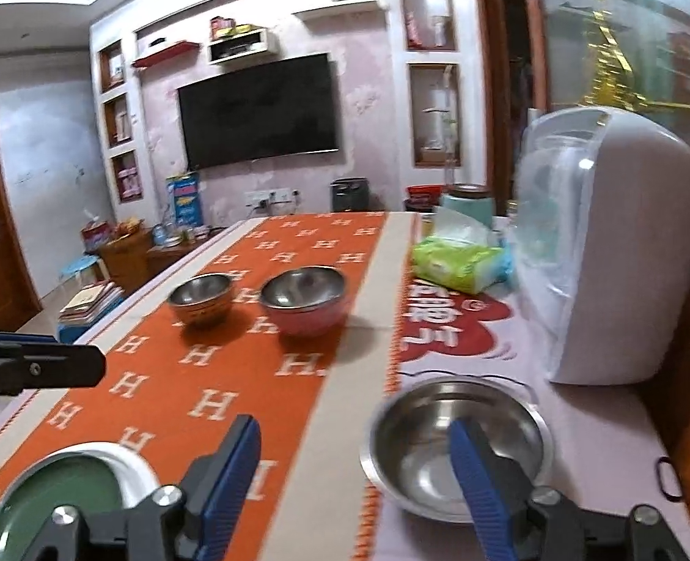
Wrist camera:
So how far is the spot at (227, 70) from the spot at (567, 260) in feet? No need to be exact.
8 feet
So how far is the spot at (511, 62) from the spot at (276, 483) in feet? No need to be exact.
6 feet
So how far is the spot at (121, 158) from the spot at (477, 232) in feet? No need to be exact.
9 feet
